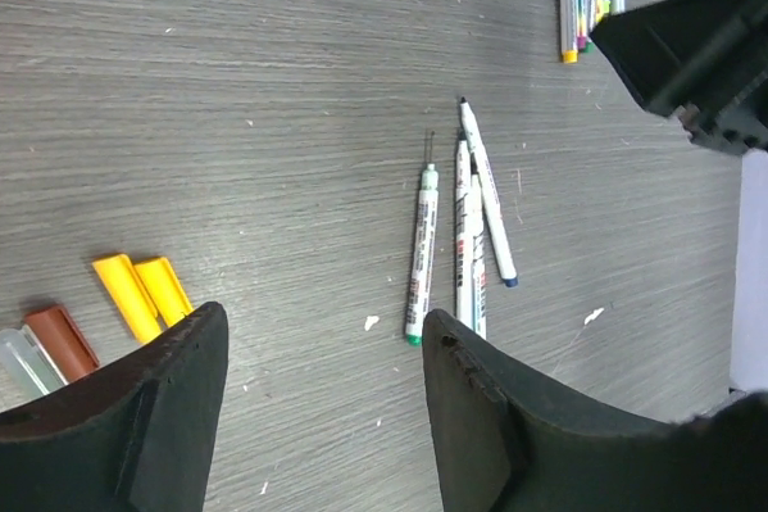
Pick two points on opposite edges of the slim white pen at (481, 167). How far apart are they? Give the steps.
Physical size ≈ 12.9 cm
Edges: (464, 98), (512, 286)
Size in pixels = sqrt((512 - 464)^2 + (286 - 98)^2) = 194 px
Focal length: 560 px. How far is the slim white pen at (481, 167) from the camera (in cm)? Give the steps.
Depth = focal length * physical size / size in pixels = 560 * 12.9 / 194 = 37.2 cm
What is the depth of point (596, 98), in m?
0.42
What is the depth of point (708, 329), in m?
0.57
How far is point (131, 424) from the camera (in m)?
0.08
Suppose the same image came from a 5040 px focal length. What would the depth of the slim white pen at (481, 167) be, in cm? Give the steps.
Depth = focal length * physical size / size in pixels = 5040 * 12.9 / 194 = 335.1 cm
